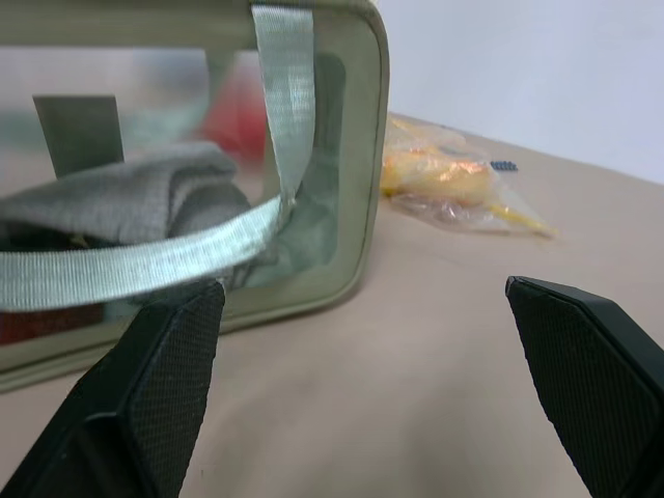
Query: What is the depth value of the pale webbing strap at (x=126, y=265)? Answer in a sentence.
Result: The pale webbing strap at (x=126, y=265) appears at a camera distance of 16.4 centimetres.
Query: Looking at this photo, what's the depth of the surface at (x=390, y=288)? Answer in a sentence.
Result: The photo places the surface at (x=390, y=288) at a depth of 26.2 centimetres.
Query: In this picture, how far from the camera is the surface at (x=206, y=28)? Answer in a sentence.
Result: Along the camera's viewing axis, the surface at (x=206, y=28) is 15.0 centimetres out.
Query: What's the camera's distance to the surface at (x=411, y=460)? Tell me briefly.
Result: The surface at (x=411, y=460) is at a depth of 15.8 centimetres.
Query: Which sits further from the lens, the surface at (x=202, y=328) or the surface at (x=92, y=327)? Answer in a sentence.
Result: As for the surface at (x=92, y=327) and the surface at (x=202, y=328), the farther away is the surface at (x=92, y=327).
Query: Estimate the real-world distance between the pale webbing strap at (x=126, y=265) and the surface at (x=390, y=288). Answer in a sentence.
Result: Going straight from the pale webbing strap at (x=126, y=265) to the surface at (x=390, y=288) covers 15.8 centimetres.
Query: Of the two, the surface at (x=36, y=382) and the surface at (x=469, y=175), which is closest to the camera? Answer in a sentence.
Result: The nearer to the camera, of the surface at (x=36, y=382) and the surface at (x=469, y=175), is the surface at (x=36, y=382).
Query: Work out how far the surface at (x=206, y=28) is from the surface at (x=202, y=328). Answer in a sentence.
Result: The straight-line distance between the surface at (x=206, y=28) and the surface at (x=202, y=328) is 11.9 centimetres.
